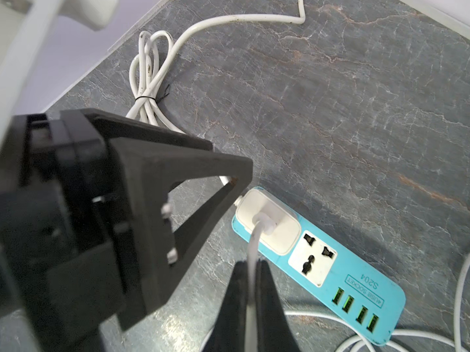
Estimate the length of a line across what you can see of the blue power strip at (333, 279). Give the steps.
True size ≈ 4.4 cm
Edges: (318, 299), (354, 254)
Size in the image = √((354 - 318)² + (299 - 254)²) = 58 px
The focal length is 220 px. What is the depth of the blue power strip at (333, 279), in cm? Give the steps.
Distance from the camera = focal length × true size / size in the image = 220 × 4.4 / 58 = 16.7 cm
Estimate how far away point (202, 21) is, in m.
0.32
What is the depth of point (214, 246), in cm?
23.7
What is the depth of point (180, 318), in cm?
22.2
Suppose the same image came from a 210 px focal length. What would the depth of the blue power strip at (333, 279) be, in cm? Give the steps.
Distance from the camera = focal length × true size / size in the image = 210 × 4.4 / 58 = 15.9 cm
